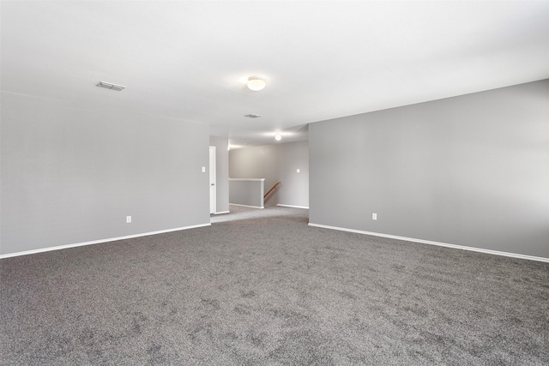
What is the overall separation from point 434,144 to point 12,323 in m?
5.40

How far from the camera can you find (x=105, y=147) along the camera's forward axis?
4.69 metres

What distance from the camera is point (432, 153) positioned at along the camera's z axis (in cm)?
439

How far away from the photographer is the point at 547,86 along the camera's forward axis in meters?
3.48

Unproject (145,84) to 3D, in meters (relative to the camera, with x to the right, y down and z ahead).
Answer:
(-1.68, -1.28, 3.51)

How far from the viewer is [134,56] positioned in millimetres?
2715

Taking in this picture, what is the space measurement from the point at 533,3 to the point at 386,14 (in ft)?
3.33

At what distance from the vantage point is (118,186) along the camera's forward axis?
191 inches

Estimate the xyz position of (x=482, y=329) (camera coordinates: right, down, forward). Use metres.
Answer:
(1.51, 1.06, 1.96)

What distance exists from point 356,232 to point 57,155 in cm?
529

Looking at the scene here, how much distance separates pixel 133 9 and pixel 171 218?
14.1ft

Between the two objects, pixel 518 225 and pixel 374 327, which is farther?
pixel 518 225

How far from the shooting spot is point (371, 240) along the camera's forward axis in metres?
4.65

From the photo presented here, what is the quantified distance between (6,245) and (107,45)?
11.0ft

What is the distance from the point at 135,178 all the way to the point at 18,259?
199cm

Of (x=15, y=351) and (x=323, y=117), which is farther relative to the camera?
(x=323, y=117)

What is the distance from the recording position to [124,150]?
4.92 m

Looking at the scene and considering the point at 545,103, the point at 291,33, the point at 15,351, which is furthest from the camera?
the point at 545,103

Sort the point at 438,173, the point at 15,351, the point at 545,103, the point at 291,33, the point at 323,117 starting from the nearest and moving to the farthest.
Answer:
the point at 15,351, the point at 291,33, the point at 545,103, the point at 438,173, the point at 323,117

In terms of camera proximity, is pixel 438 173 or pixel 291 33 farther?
pixel 438 173

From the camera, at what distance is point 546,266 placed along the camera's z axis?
3.31 meters

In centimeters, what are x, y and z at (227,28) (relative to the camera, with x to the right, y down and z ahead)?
(-39, -128, 224)

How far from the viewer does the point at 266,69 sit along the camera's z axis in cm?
305
